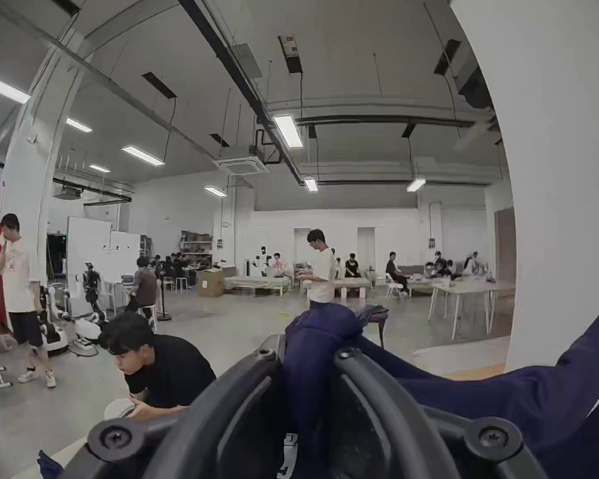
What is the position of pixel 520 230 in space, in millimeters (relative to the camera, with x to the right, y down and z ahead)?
(1036, -40, 852)

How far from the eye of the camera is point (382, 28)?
3239mm

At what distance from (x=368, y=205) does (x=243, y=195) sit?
176.86 inches

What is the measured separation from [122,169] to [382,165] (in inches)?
409.05

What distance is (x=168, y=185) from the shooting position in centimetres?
883.9

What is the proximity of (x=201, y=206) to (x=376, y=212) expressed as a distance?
20.788 feet

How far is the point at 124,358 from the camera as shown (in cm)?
79.4

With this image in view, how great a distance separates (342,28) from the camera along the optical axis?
336.7cm

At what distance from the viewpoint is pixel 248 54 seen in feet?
13.151

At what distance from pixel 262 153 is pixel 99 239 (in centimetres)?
398.1

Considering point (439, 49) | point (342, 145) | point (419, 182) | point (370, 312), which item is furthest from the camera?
point (342, 145)

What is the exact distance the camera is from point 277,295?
7.608 m

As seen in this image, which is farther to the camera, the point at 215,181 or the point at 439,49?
the point at 215,181

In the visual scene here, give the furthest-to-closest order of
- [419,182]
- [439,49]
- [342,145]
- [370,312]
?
[342,145]
[419,182]
[439,49]
[370,312]

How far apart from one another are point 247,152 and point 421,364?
4.907m

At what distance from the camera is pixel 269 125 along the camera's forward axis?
4.152 meters

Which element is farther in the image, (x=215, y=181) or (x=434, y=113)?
(x=215, y=181)

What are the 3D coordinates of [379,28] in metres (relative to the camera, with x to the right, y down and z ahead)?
(1.435, -3.821, 3.228)

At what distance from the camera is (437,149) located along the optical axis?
7686 mm

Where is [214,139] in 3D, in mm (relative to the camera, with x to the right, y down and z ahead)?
(-2893, -3382, 7626)

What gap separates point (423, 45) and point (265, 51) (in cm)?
317.8

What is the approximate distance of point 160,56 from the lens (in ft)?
11.912

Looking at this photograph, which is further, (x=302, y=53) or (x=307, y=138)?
(x=307, y=138)
